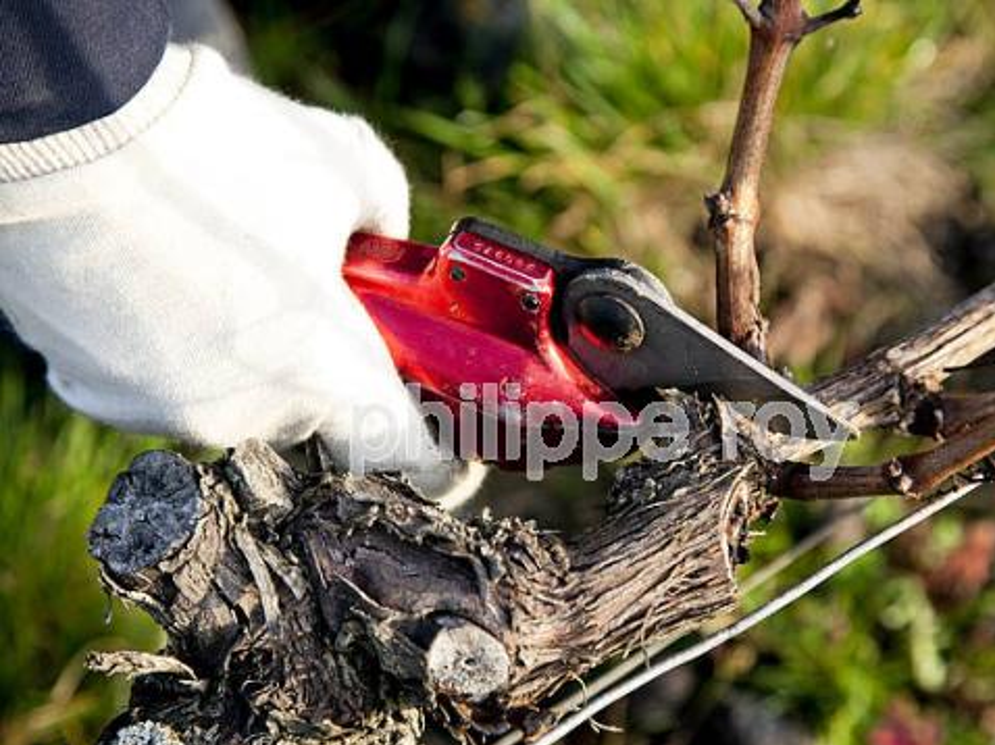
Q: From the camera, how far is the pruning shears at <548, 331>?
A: ~62.2 cm.
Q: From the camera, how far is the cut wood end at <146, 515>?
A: ~59.1 cm.
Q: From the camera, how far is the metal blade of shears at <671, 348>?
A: ~61.5 cm.
